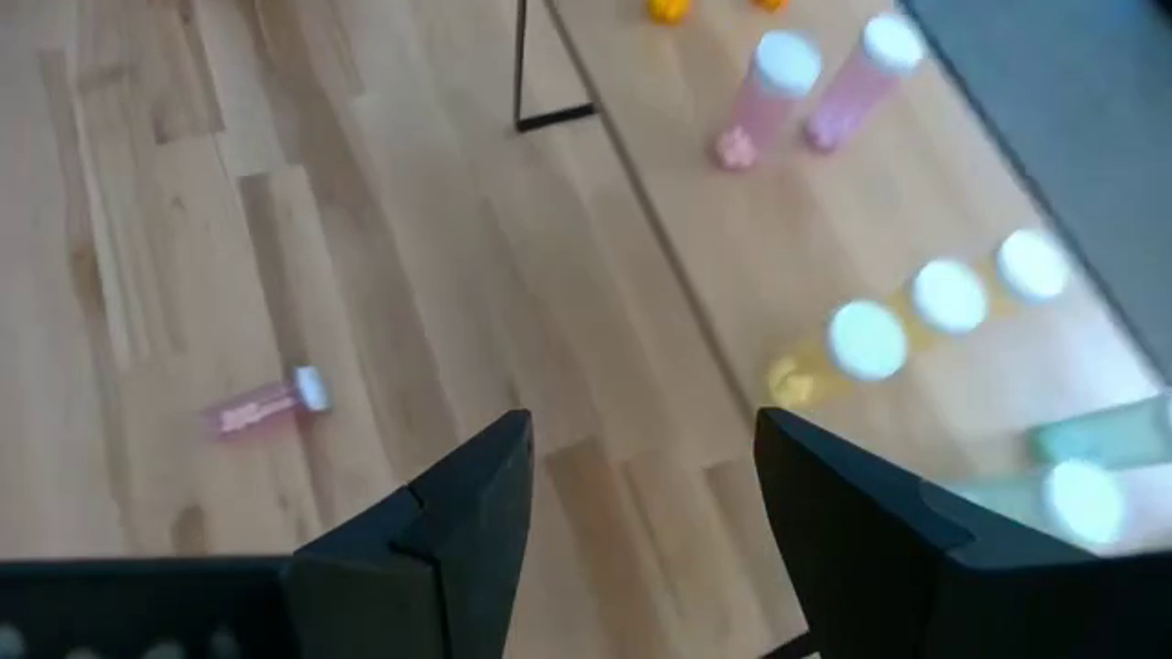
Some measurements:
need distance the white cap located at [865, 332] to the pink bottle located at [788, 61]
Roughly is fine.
Around 5 inches, point to point.

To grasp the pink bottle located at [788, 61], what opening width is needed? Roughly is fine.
Roughly 1 inch.

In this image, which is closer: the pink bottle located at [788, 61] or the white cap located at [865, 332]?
The white cap sits closer.

